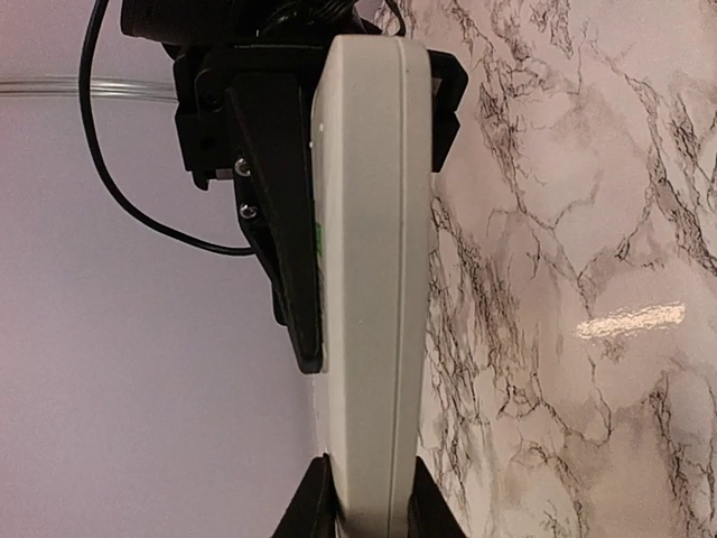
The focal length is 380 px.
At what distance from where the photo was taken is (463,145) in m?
0.331

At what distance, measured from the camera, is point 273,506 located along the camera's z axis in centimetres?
61.5

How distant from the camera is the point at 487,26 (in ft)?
0.958

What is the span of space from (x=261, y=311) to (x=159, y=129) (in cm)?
44.9

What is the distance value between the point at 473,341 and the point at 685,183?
0.208 m

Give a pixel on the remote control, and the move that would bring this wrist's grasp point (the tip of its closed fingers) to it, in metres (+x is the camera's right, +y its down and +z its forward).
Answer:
[370,281], offset (0.000, -0.052, -0.032)

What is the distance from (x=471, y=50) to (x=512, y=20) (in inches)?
2.32

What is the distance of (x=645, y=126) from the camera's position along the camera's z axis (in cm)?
17.2

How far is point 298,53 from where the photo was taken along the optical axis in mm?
87

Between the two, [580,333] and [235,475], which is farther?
[235,475]

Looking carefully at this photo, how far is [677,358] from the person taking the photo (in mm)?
155

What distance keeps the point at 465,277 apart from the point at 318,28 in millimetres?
261

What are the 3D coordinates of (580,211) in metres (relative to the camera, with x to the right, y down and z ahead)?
(0.142, -0.043, 0.220)

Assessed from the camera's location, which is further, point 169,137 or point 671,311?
point 169,137

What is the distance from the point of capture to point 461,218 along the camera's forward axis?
1.087ft

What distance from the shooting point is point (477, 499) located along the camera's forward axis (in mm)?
283

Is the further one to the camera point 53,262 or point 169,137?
point 169,137

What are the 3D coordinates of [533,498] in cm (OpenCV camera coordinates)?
(12.6, 16.5, 23.0)
